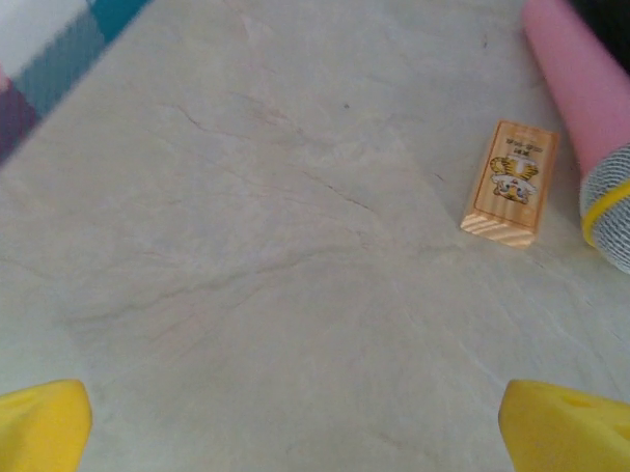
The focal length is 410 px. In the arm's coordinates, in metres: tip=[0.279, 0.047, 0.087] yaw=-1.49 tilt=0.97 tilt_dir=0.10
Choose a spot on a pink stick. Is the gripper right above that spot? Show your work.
Pink stick: at (578, 84)
Spot straight below the gripper: (301, 434)
Gap right in the image ≈ 0.132 m
Gap up in the image ≈ 0.142 m
Image right, in the arm's axes = (cos(yaw), sin(yaw)) = (cos(-1.49), sin(-1.49)) = (0.081, -0.997)
Image up, in the arm's axes = (-sin(yaw), cos(yaw)) = (0.997, 0.081)
Move = gap right × image right + gap up × image up = 0.132 × (0.081, -0.997) + 0.142 × (0.997, 0.081) = (0.152, -0.120) m
New position = tip + move = (0.279, 0.047) + (0.152, -0.120) = (0.431, -0.073) m
Distance to move = √(0.152² + (-0.120)²) = 0.194 m
Lined up (within 0.02 m)? 0.194 ≥ 0.02, so no
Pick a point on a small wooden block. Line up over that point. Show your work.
Small wooden block: at (511, 182)
Spot straight below the gripper: (301, 434)
Gap right in the image ≈ 0.094 m
Gap up in the image ≈ 0.097 m
Image right, in the arm's axes = (cos(yaw), sin(yaw)) = (cos(-1.49), sin(-1.49)) = (0.081, -0.997)
Image up, in the arm's axes = (-sin(yaw), cos(yaw)) = (0.997, 0.081)
Move = gap right × image right + gap up × image up = 0.094 × (0.081, -0.997) + 0.097 × (0.997, 0.081) = (0.104, -0.086) m
New position = tip + move = (0.279, 0.047) + (0.104, -0.086) = (0.383, -0.039) m
Distance to move = √(0.104² + (-0.086)²) = 0.135 m
Already lined up (within 0.02 m)? 0.135 ≥ 0.02, so no
